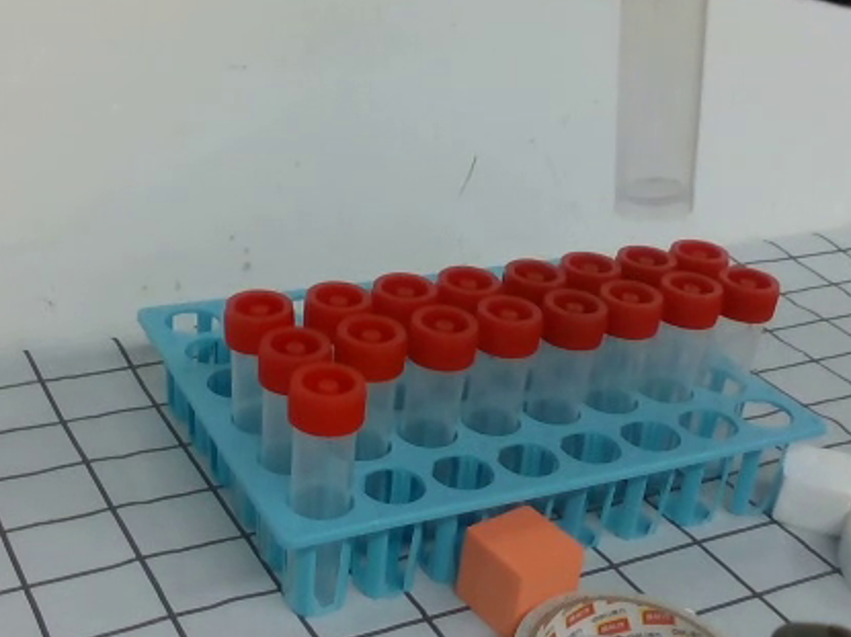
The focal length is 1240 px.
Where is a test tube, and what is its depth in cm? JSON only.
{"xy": [255, 312], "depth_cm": 50.4}
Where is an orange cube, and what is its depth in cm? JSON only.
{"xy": [519, 562], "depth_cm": 49.1}
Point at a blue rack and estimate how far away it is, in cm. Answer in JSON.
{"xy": [683, 455], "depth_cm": 54.2}
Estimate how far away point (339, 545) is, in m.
0.488
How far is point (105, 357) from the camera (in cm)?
67.2
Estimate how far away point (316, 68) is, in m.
0.675
